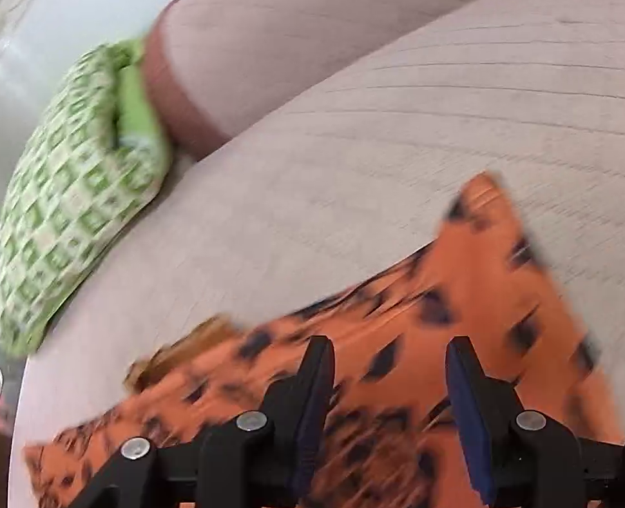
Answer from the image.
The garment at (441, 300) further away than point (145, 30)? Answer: no
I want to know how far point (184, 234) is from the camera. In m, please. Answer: ~0.446 m
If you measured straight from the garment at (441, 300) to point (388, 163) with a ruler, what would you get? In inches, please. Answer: ~5.9 in
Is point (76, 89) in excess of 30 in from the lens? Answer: no
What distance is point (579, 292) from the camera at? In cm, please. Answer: ~15.9 cm
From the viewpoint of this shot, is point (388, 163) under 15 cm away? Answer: no
